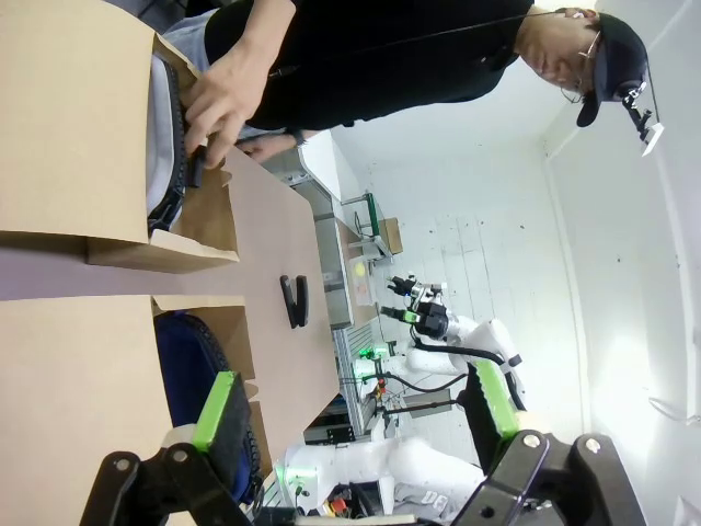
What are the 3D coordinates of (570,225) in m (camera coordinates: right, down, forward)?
(1.830, -0.364, 2.953)

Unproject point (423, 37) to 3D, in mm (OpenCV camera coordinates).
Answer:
(122, -388, 582)

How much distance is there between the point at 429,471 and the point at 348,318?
1.112m

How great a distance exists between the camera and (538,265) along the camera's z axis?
310.3cm

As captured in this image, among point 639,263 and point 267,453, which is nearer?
point 267,453

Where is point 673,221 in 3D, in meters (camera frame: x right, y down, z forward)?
(1.759, -0.256, 1.645)

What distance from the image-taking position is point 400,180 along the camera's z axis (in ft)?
11.049

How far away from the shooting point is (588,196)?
2.581 meters

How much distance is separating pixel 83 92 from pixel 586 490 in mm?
384

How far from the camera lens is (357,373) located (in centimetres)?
205.4

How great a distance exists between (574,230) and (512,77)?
4.433 feet

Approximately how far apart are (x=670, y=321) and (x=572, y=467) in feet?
7.990

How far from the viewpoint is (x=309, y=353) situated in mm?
953

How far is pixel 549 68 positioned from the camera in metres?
0.567

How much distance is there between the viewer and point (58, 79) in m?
0.224

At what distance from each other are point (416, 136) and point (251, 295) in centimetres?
264.8

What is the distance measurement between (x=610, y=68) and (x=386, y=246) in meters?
2.009

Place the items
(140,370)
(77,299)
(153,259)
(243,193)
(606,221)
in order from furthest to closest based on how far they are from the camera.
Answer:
(606,221) → (243,193) → (153,259) → (140,370) → (77,299)

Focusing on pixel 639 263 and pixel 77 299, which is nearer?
pixel 77 299

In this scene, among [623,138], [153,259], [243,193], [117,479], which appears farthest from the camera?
[623,138]

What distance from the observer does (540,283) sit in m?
3.086

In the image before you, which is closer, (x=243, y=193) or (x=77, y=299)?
(x=77, y=299)

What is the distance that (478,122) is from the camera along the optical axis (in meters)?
2.844
